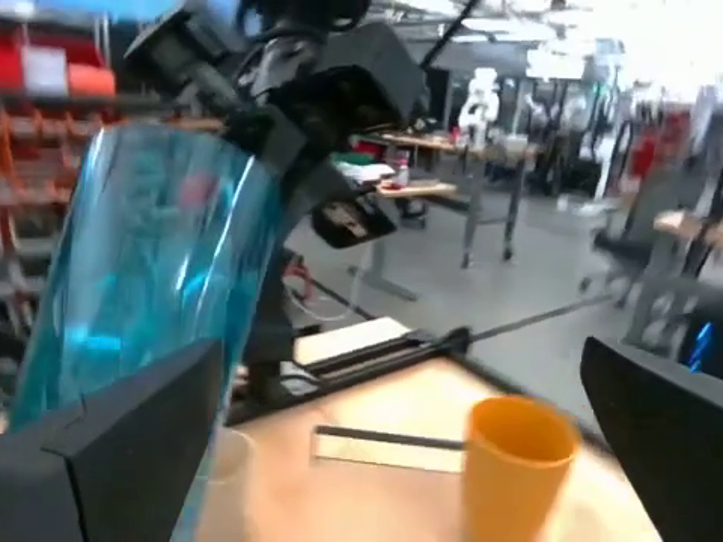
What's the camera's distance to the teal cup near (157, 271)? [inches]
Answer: 6.9
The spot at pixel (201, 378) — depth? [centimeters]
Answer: 9.2
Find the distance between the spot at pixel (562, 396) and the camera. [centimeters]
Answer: 232.6
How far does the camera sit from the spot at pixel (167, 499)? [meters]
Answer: 0.081
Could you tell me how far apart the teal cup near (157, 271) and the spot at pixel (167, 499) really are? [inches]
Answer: 4.4
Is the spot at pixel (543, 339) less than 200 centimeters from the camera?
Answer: no
